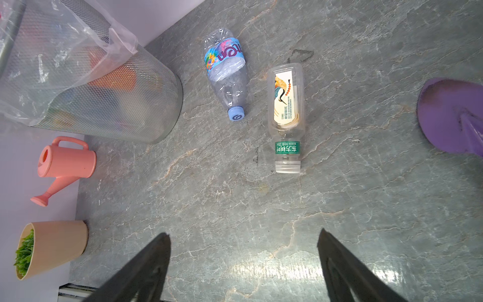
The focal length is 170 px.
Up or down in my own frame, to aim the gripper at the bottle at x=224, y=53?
Go up.

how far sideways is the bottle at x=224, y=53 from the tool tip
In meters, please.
0.042 meters left.

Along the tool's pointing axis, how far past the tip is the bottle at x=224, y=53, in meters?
Around 0.333 meters forward.

